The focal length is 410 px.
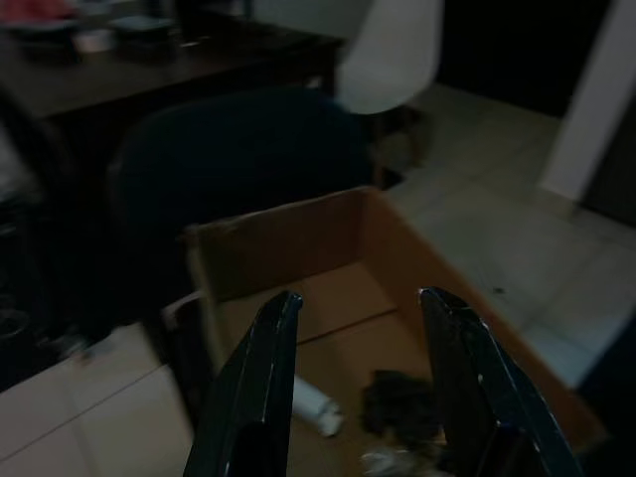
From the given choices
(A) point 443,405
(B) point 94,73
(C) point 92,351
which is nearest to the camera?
(A) point 443,405

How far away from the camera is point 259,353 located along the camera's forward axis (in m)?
0.08

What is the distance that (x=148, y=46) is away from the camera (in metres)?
0.95

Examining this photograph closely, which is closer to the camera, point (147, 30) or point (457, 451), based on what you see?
point (457, 451)

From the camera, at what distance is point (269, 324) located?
0.288ft

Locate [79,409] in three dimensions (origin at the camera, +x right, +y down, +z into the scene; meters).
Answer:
(-0.594, 0.420, 0.998)

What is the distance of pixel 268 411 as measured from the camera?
0.07m

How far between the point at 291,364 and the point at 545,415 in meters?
0.05

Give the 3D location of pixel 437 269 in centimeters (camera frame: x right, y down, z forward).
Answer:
(15.3, 4.3, 54.5)

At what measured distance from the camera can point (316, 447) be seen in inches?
20.47

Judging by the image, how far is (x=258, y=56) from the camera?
2.887ft

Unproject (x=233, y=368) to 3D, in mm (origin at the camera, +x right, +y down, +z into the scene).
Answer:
(-17, 25, 77)

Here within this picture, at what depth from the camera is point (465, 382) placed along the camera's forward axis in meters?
0.08

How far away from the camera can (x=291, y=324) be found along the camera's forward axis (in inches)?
3.70

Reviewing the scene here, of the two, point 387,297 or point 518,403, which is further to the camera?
point 387,297

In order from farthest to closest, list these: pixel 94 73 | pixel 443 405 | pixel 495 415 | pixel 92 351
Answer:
pixel 92 351 → pixel 94 73 → pixel 443 405 → pixel 495 415

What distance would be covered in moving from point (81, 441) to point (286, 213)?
766 mm

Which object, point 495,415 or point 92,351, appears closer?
point 495,415

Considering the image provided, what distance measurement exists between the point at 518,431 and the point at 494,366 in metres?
0.01

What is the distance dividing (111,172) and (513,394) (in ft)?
1.96

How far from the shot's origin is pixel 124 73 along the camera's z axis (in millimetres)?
820

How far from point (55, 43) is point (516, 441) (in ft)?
3.94

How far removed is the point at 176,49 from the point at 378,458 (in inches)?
36.13
